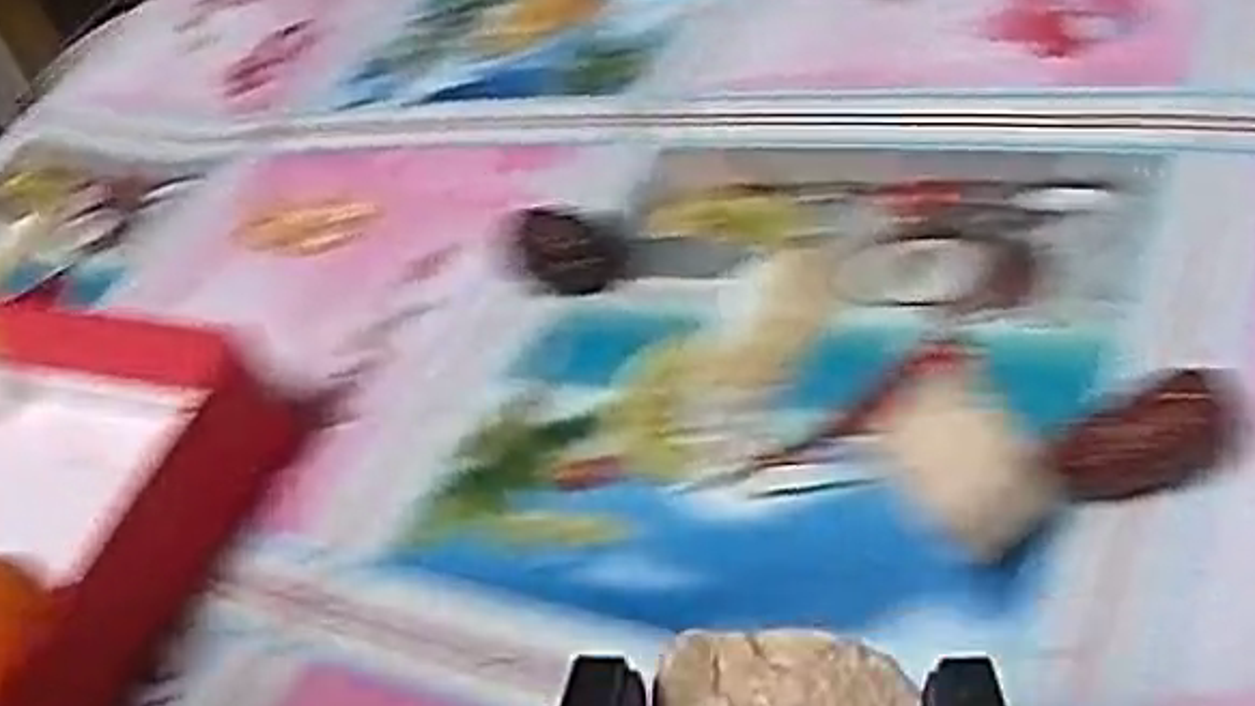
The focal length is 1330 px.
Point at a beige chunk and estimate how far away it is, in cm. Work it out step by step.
Pixel: (959, 457)
Endpoints: (909, 513), (1017, 418)
Size in pixels = √((1017 - 909)² + (513 - 418)²) = 144 px
Physical size ≈ 2.2 cm
Depth = focal length · physical size / size in pixels = 1330 · 2.2 / 144 = 20.3 cm
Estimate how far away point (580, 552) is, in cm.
23.0
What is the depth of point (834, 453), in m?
0.230
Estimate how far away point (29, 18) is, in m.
1.939
